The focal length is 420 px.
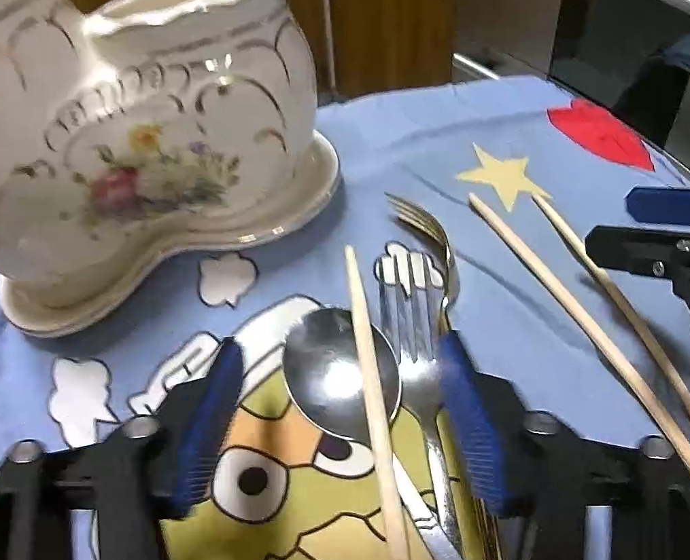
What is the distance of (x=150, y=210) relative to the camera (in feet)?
0.496

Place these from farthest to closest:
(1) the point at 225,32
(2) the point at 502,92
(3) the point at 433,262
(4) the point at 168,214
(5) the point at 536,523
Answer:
(2) the point at 502,92, (3) the point at 433,262, (4) the point at 168,214, (1) the point at 225,32, (5) the point at 536,523

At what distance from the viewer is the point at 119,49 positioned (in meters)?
0.107

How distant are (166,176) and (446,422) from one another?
134 millimetres

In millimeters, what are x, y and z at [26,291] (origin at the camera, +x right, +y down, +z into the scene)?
(-145, 9, 150)

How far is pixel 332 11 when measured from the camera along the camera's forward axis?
2.971ft

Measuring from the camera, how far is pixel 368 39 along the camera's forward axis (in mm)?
829

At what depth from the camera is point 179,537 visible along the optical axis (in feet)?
0.386

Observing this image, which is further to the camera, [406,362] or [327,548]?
[406,362]

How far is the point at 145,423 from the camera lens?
7.8 cm

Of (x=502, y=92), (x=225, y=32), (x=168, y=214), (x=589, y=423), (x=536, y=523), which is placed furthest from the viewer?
(x=502, y=92)

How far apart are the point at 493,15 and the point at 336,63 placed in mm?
615

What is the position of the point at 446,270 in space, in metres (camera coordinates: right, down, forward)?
(0.042, -0.004, 0.170)

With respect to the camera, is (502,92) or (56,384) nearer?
(56,384)

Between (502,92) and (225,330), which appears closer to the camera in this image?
(225,330)

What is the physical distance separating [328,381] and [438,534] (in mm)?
67

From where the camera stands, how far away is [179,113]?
0.122 m

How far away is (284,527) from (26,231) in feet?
0.435

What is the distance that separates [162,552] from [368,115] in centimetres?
25.7

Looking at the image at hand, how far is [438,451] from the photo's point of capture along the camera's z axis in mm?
134

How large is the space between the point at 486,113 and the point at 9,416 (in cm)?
32.8

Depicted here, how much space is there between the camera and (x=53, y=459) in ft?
0.216

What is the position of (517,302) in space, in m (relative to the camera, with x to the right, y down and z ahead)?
(0.075, 0.011, 0.171)
